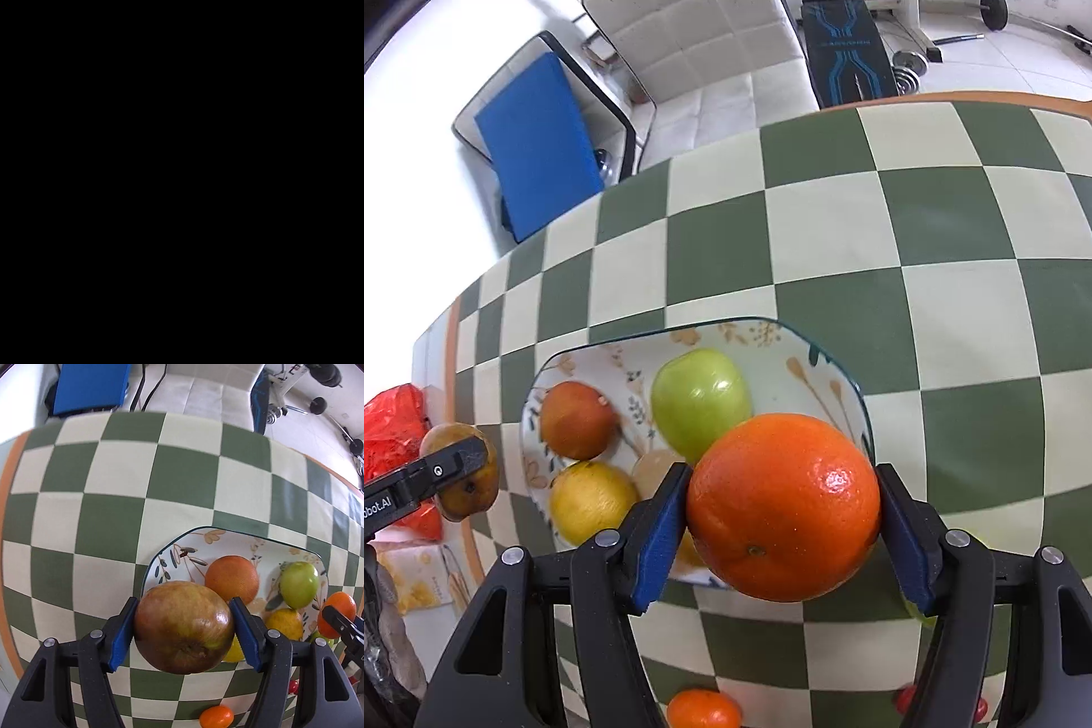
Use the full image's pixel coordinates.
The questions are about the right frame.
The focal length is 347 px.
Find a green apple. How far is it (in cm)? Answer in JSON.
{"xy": [700, 408], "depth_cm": 15.8}
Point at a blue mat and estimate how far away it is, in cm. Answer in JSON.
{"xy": [536, 140], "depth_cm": 49.4}
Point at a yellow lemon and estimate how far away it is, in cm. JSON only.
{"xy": [590, 501], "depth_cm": 16.3}
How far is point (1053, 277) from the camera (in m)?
0.16
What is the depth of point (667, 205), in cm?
23.6
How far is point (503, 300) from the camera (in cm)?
29.3
